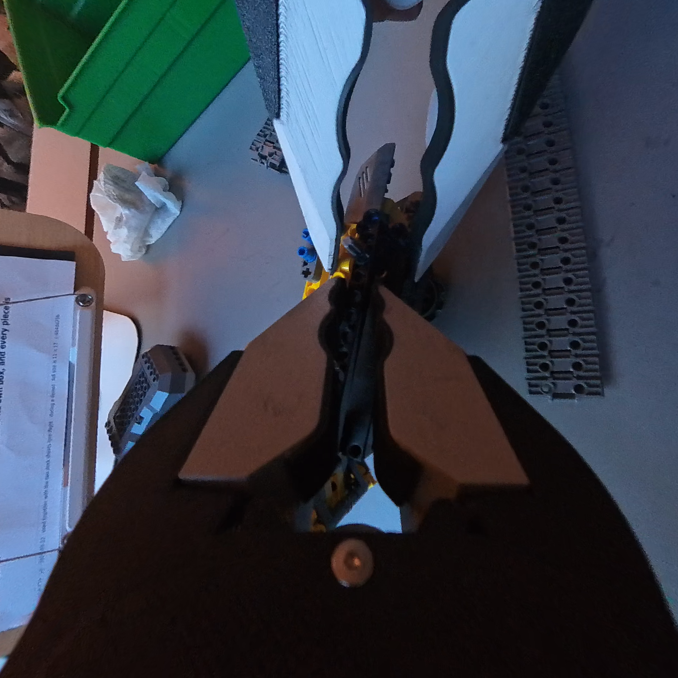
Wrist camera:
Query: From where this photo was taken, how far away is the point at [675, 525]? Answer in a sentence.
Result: It's about 17.5 centimeters away.
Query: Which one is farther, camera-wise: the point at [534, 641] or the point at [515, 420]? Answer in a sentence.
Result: The more distant is the point at [515, 420].
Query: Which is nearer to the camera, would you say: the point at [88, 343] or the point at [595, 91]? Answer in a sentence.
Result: That's the point at [595, 91].
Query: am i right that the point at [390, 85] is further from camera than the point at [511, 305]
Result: yes
